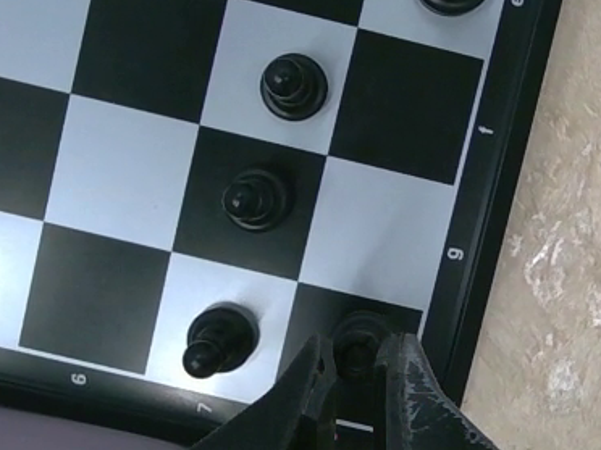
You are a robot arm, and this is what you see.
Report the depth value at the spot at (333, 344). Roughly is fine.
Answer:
Roughly 15 centimeters
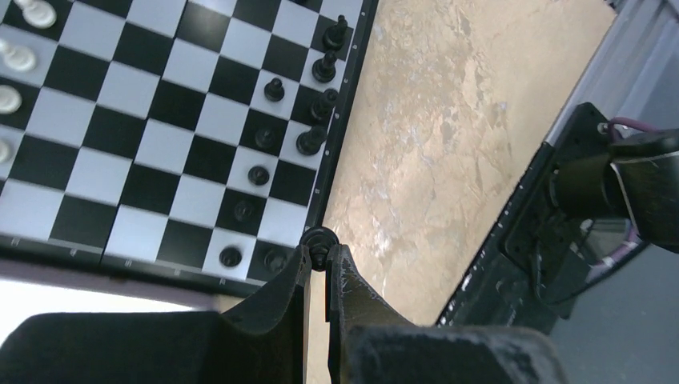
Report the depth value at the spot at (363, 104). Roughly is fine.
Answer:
Roughly 31 centimeters
